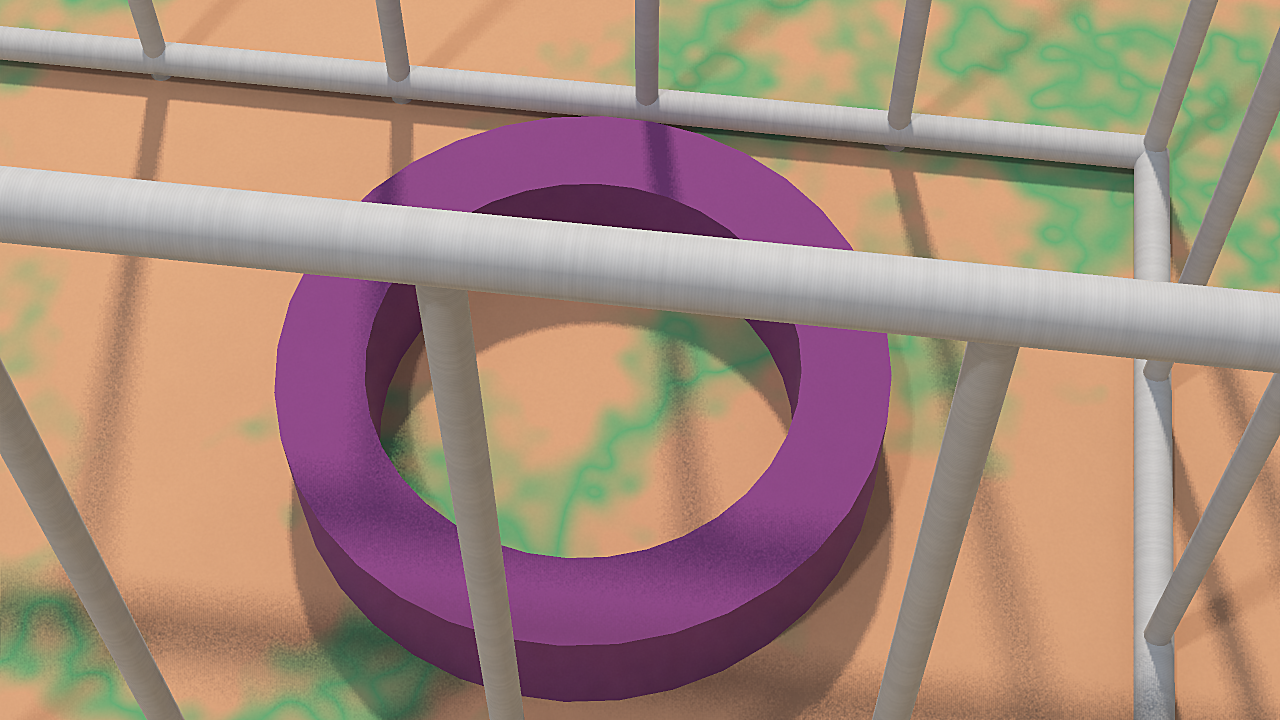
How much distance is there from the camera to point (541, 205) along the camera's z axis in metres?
0.388

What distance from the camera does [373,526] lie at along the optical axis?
0.347 metres

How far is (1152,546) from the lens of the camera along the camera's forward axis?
0.363 meters

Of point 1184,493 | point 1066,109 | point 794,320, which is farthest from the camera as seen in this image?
point 1066,109

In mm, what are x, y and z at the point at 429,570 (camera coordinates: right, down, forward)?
(-35, 35, 343)

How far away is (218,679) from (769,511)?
9.9cm

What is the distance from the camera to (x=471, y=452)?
8.36 inches

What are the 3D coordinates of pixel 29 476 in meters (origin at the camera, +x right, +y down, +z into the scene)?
(-0.067, 0.013, 0.229)

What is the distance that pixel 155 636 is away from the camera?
36.3cm

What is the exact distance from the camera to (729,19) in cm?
43.5

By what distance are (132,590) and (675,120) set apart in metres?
0.139

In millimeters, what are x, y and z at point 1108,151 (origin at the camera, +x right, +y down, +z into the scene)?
(92, -41, 408)

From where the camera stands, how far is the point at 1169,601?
340mm

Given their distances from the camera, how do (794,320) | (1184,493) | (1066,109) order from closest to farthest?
1. (794,320)
2. (1184,493)
3. (1066,109)

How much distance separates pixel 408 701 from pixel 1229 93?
0.677ft

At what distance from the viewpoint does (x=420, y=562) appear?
0.344 meters

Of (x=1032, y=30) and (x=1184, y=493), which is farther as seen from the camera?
(x=1032, y=30)

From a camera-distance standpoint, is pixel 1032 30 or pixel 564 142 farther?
pixel 1032 30

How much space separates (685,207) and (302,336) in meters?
0.073

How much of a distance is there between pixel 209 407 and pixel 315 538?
0.038 meters

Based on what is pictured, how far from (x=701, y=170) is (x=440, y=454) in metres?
0.071

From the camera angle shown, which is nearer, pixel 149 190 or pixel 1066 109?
pixel 149 190

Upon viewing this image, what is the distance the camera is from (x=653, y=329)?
39.5 cm
